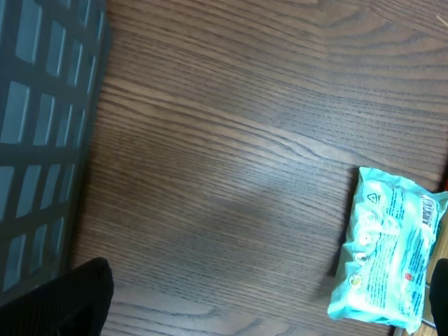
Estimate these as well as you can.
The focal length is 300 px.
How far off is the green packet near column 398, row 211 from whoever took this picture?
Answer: 25 centimetres
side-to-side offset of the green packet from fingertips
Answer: Right 11 centimetres
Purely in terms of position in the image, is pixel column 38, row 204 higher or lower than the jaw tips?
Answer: Higher
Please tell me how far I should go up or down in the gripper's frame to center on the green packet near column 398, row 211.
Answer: Down 7 centimetres
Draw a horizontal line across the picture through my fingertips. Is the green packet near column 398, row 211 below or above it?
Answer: Above
